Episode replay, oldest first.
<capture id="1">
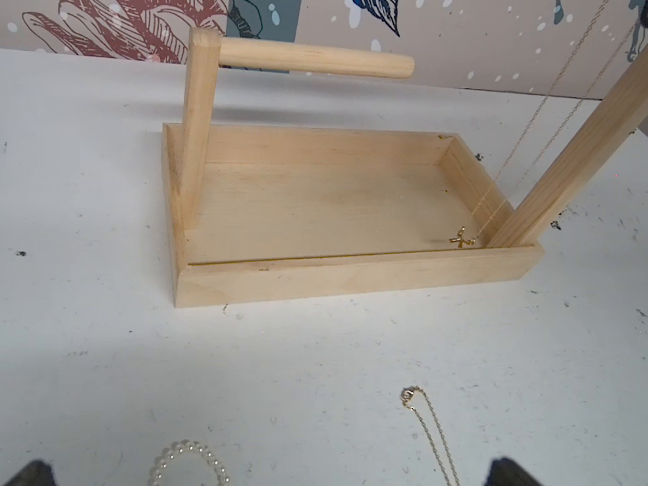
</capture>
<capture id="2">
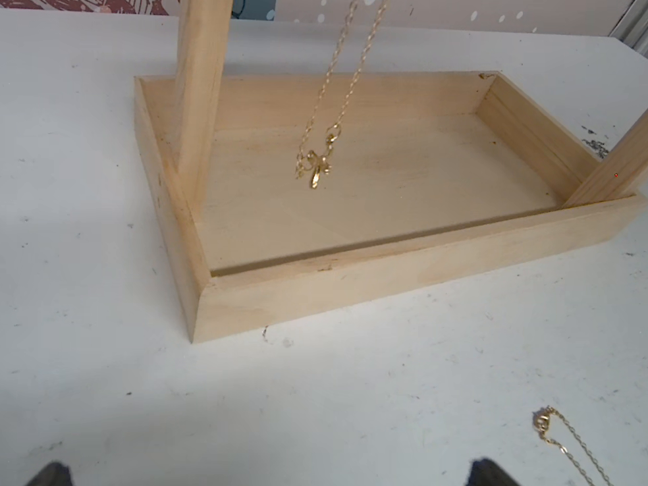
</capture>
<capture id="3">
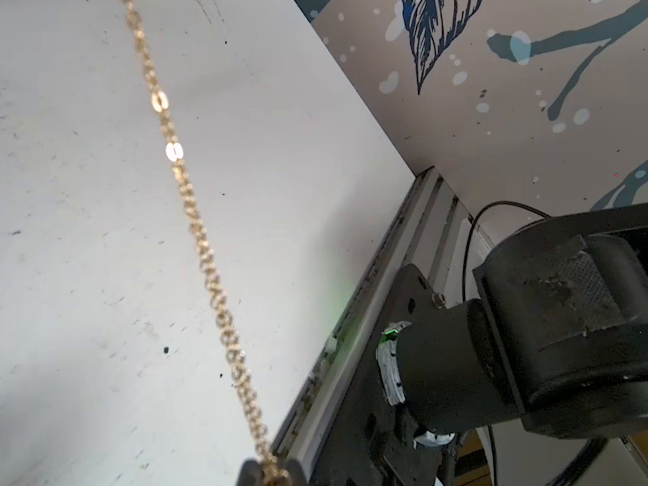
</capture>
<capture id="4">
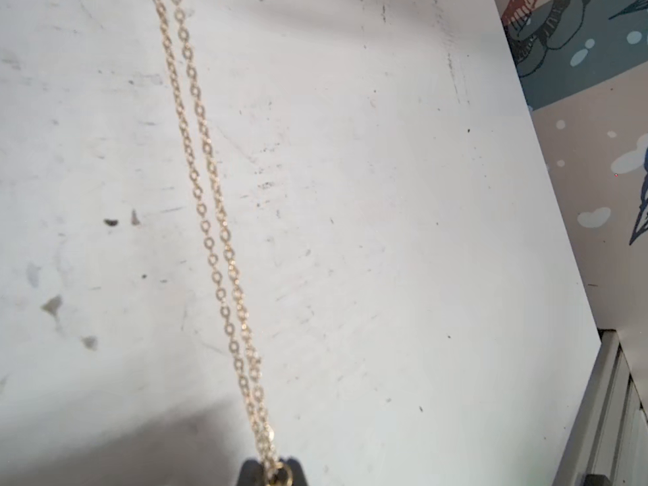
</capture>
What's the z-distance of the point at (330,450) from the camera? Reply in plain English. Close to 0.132 m.
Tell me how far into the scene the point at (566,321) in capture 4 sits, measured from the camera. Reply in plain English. Roughly 0.357 m from the viewpoint.
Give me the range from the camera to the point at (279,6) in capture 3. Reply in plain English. About 0.418 m.
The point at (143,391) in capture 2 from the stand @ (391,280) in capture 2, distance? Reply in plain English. My estimate is 0.129 m.
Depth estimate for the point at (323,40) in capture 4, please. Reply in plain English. 0.178 m from the camera.
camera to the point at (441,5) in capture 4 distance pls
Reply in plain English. Close to 0.300 m.
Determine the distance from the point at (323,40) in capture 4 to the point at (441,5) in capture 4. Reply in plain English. Estimated: 0.160 m.
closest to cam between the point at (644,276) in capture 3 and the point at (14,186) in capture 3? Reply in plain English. The point at (14,186) in capture 3, it seems.
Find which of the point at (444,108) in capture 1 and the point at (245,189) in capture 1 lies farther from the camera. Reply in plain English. The point at (444,108) in capture 1 is farther.
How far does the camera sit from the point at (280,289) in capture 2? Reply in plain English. Roughly 0.192 m.
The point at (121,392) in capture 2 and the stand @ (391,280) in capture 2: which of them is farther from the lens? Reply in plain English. The stand @ (391,280) in capture 2, I'd say.
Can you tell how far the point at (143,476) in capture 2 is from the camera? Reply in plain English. Close to 0.158 m.
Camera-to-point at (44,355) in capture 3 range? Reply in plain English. That's 0.145 m.
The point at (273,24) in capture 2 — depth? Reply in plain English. The camera is 0.429 m from the point at (273,24) in capture 2.
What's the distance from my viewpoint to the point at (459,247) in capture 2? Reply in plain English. About 0.243 m.
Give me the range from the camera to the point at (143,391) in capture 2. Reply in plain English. Close to 0.176 m.
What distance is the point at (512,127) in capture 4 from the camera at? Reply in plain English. It's 0.363 m away.
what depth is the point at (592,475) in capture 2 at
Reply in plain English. I'd say 0.219 m.
